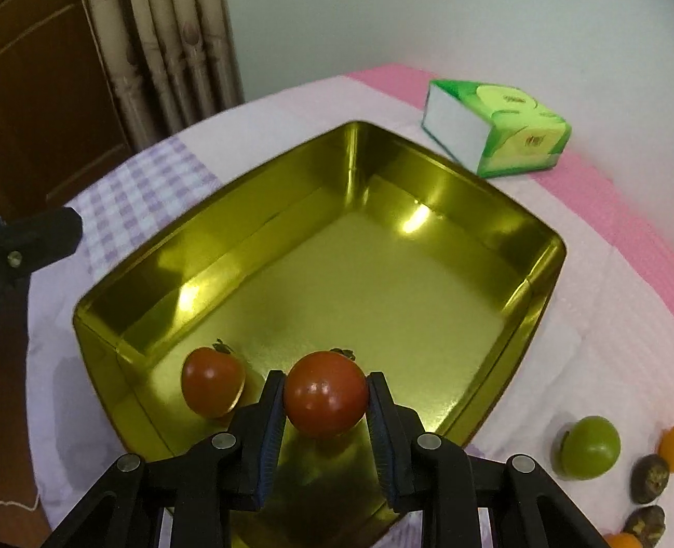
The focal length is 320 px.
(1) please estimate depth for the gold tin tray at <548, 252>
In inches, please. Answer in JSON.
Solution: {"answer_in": 6.7}
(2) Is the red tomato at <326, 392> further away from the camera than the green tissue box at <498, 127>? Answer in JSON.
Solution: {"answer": false}
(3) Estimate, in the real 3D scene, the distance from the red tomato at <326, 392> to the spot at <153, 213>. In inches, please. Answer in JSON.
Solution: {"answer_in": 8.8}
